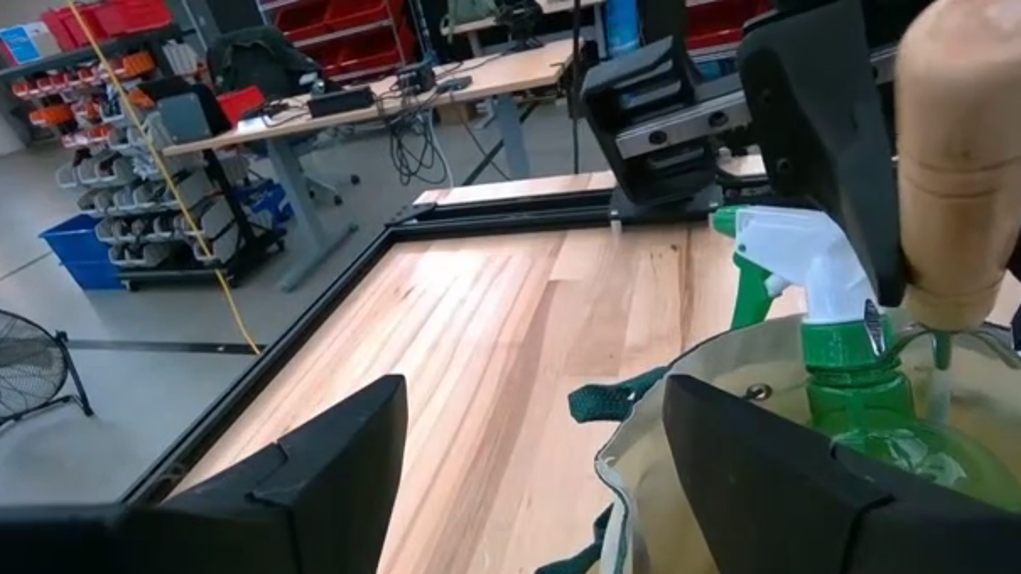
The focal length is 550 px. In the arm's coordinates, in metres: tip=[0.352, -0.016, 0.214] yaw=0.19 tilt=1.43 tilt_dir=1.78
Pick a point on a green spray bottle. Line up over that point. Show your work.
Green spray bottle: at (839, 345)
Where the gripper would land: below the picture
Error right in the picture ≈ 0.108 m
Error up in the picture ≈ 0.080 m
Picture right, in the arm's axes = (cos(yaw), sin(yaw)) = (cos(0.19), sin(0.19)) = (0.982, 0.189)
Picture up, in the arm's axes = (-sin(yaw), cos(yaw)) = (-0.189, 0.982)
Move = error right * picture right + error up * picture up = 0.108 * (0.982, 0.189) + 0.080 * (-0.189, 0.982) = (0.091, 0.099) m
New position = tip + move = (0.352, -0.016) + (0.091, 0.099) = (0.443, 0.083) m
Distance to move = sqrt(0.091^2 + 0.099^2) = 0.134 m
Already lined up (within 0.02 m)? 0.134 >= 0.02, so no
